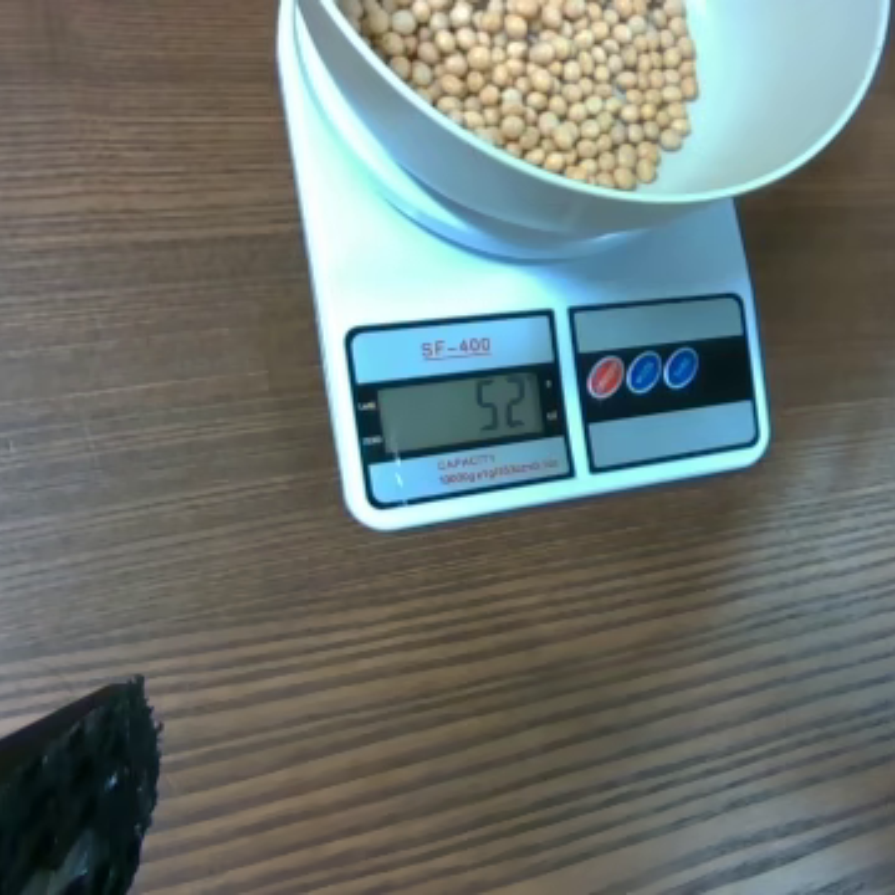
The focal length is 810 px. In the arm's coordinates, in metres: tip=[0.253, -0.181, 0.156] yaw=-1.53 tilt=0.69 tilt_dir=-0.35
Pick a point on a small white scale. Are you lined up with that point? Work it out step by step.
Small white scale: pixel (543, 361)
Where the gripper would land, going straight down: (381, 644)
Error right in the picture ≈ 0.046 m
Error up in the picture ≈ 0.090 m
Picture right, in the arm's axes = (cos(yaw), sin(yaw)) = (cos(-1.53), sin(-1.53)) = (0.041, -0.999)
Picture up, in the arm's axes = (-sin(yaw), cos(yaw)) = (0.999, 0.041)
Move = error right · picture right + error up · picture up = 0.046 · (0.041, -0.999) + 0.090 · (0.999, 0.041) = (0.092, -0.042) m
Target = tip + move = (0.253, -0.181) + (0.092, -0.042) = (0.345, -0.223) m
Length of the move = √(0.092² + (-0.042)²) = 0.101 m
Lined up (within 0.02 m)? 0.101 ≥ 0.02, so no
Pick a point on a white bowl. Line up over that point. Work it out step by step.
White bowl: pixel (786, 50)
Where the gripper would land, going straight down: (381, 644)
Error right in the picture ≈ 0.105 m
Error up in the picture ≈ 0.180 m
Picture right, in the arm's axes = (cos(yaw), sin(yaw)) = (cos(-1.53), sin(-1.53)) = (0.041, -0.999)
Picture up, in the arm's axes = (-sin(yaw), cos(yaw)) = (0.999, 0.041)
Move = error right · picture right + error up · picture up = 0.105 · (0.041, -0.999) + 0.180 · (0.999, 0.041) = (0.184, -0.098) m
Target = tip + move = (0.253, -0.181) + (0.184, -0.098) = (0.437, -0.279) m
Length of the move = √(0.184² + (-0.098)²) = 0.208 m
Already lined up (within 0.02 m)? 0.208 ≥ 0.02, so no
